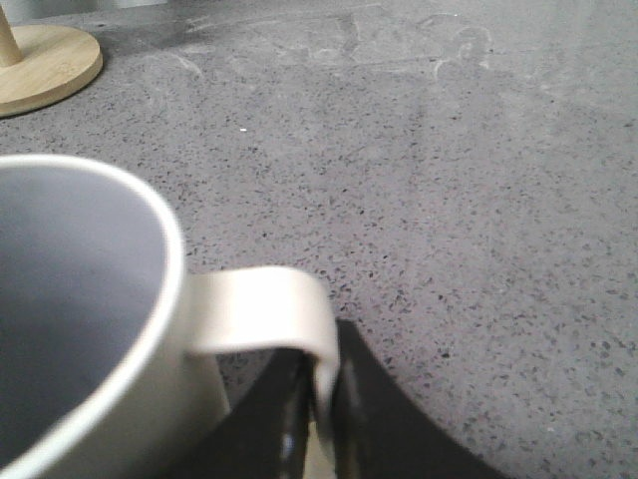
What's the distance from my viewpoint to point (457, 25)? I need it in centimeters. Roughly 40.3 centimeters.
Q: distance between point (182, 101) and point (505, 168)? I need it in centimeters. Roughly 20.5 centimeters.
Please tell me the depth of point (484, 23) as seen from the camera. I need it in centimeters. Roughly 40.3 centimeters.
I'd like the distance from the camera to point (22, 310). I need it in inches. Roughly 5.1 inches.
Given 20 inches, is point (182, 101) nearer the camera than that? Yes.
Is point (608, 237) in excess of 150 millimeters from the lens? Yes.
